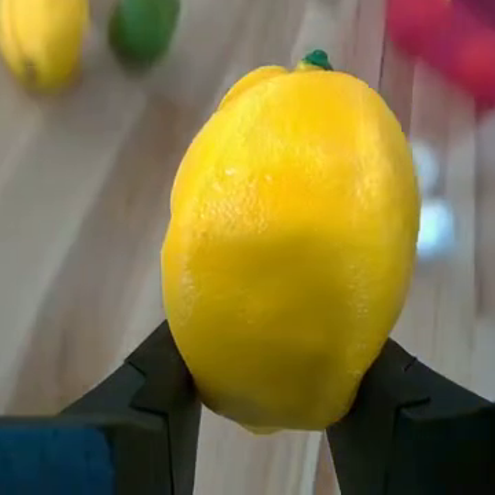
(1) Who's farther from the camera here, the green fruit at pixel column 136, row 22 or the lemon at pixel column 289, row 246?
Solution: Farther: the green fruit
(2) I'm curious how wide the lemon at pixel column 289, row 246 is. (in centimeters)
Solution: Maybe 4.0 cm.
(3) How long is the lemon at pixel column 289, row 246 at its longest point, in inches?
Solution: Best guess, 2.5 in.
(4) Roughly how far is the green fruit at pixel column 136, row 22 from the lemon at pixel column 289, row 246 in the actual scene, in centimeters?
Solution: I get 24.2 cm.
